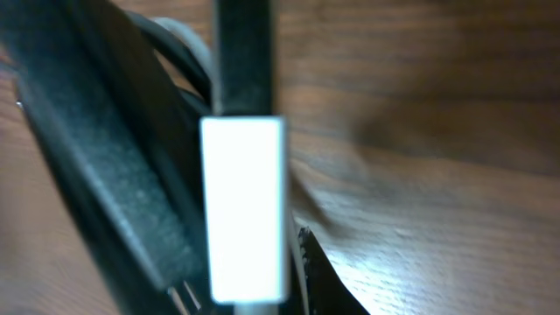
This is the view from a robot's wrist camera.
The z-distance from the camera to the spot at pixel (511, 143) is 4.6 in.
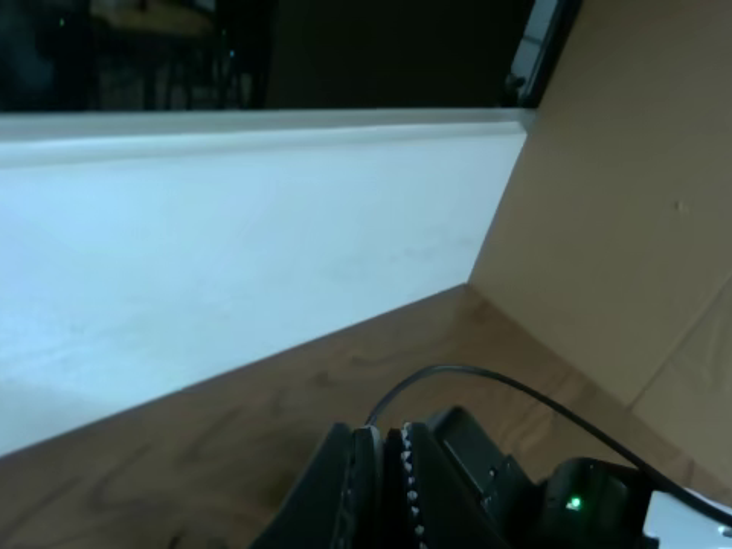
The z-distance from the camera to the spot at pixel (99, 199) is 18.8 in.
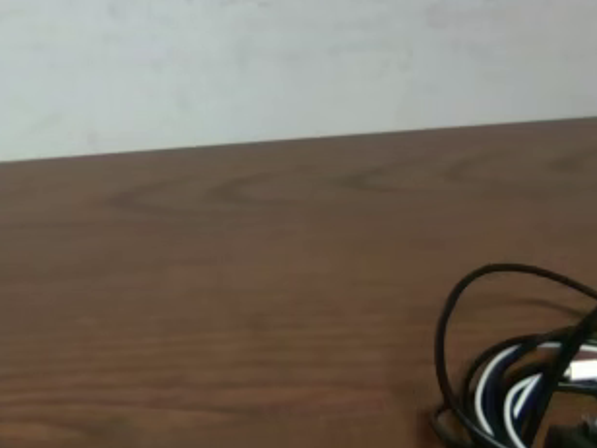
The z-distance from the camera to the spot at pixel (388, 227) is 19.0 in.
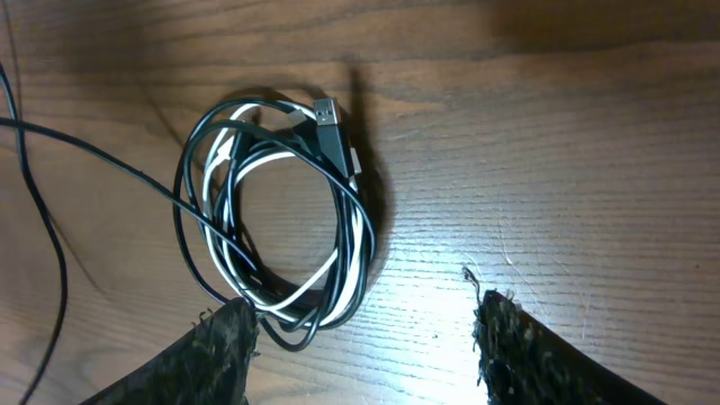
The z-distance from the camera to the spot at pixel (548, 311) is 7.4 in.
